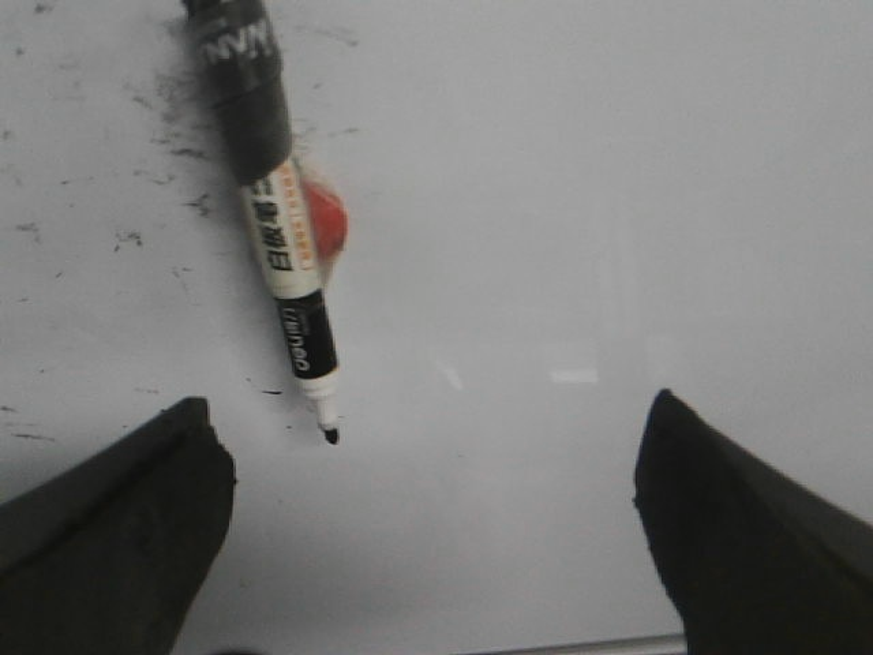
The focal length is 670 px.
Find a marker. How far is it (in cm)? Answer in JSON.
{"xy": [235, 41], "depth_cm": 16.4}
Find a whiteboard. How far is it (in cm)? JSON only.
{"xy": [607, 198], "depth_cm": 22.9}
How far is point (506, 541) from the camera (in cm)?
30.0
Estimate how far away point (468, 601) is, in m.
0.32
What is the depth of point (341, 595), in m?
0.31
